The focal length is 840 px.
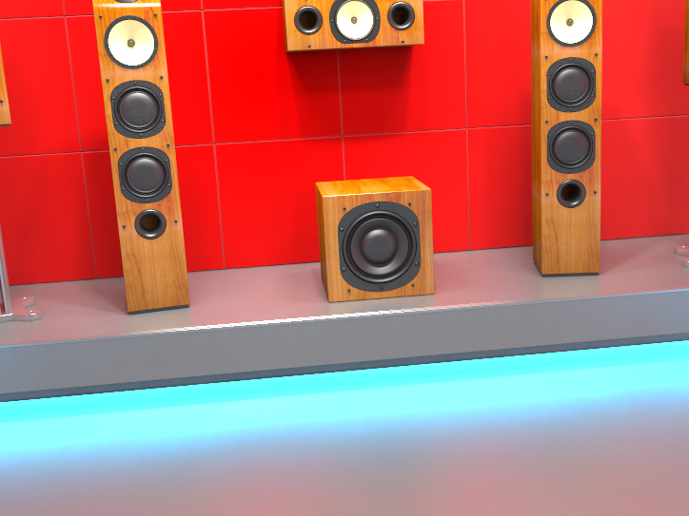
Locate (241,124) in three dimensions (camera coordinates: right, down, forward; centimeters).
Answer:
(-40, -51, 326)

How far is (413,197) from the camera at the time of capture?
2761 millimetres

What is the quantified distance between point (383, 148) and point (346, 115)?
7.8 inches

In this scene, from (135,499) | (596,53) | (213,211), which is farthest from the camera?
(213,211)

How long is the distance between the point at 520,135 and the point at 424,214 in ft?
2.69

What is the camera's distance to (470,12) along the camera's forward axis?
325cm

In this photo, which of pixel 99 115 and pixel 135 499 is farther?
pixel 99 115

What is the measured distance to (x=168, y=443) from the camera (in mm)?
2406

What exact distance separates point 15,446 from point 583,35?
7.17 ft

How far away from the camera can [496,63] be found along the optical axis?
330cm

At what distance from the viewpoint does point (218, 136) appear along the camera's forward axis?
10.7 ft

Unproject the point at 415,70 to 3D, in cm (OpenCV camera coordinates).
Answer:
(28, -73, 328)

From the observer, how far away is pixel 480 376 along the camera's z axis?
9.06ft

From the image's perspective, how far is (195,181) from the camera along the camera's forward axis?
10.8 feet

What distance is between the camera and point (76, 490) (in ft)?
7.09

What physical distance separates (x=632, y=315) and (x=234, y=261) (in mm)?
1527

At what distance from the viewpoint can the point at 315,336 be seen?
8.68 ft

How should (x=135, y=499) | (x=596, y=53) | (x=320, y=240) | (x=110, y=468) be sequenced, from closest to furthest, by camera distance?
(x=135, y=499) < (x=110, y=468) < (x=596, y=53) < (x=320, y=240)

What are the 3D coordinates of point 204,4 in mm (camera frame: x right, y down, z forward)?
(-524, -949, 3151)

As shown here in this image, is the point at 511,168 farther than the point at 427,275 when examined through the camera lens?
Yes

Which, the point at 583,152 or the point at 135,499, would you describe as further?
the point at 583,152

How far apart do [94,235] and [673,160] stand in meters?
2.36

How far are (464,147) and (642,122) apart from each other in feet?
2.45
